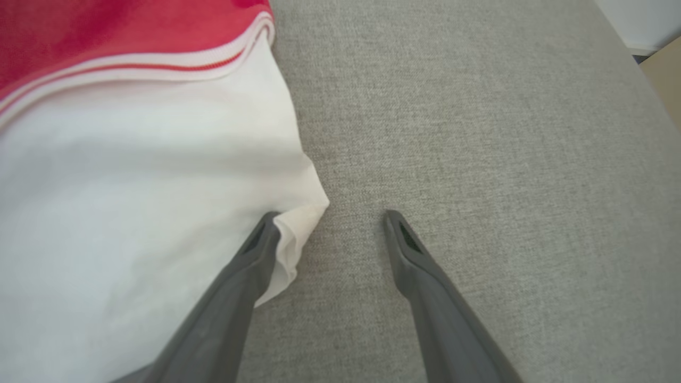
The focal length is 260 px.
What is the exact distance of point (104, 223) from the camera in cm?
8.2

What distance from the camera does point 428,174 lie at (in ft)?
0.38

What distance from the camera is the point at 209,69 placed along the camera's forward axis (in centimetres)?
9.9

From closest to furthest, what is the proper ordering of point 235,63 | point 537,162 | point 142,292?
point 142,292
point 235,63
point 537,162

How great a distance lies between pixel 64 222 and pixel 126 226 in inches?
0.80

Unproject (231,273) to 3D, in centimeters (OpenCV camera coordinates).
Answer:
(-3.2, 1.8, 7.5)

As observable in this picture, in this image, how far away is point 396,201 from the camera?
0.360 feet

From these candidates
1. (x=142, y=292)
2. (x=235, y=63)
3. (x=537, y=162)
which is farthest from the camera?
(x=537, y=162)

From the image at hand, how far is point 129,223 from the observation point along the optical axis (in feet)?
0.27

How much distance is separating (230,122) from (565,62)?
0.649 feet

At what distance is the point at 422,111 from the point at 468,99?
0.03 meters

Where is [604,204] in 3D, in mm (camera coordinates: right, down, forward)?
(137, -4, 131)

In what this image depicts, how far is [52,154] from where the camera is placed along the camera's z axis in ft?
0.26

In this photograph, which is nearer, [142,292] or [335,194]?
[142,292]

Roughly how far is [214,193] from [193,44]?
0.195 feet

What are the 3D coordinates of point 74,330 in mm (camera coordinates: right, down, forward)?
(-81, 36, 75)

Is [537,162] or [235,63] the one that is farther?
[537,162]

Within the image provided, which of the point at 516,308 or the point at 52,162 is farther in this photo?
the point at 516,308

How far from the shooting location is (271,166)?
0.316 ft

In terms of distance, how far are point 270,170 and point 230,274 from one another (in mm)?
40

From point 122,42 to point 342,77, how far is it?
0.282 ft

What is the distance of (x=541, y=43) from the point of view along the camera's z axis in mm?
154

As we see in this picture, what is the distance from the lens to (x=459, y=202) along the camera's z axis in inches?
4.53
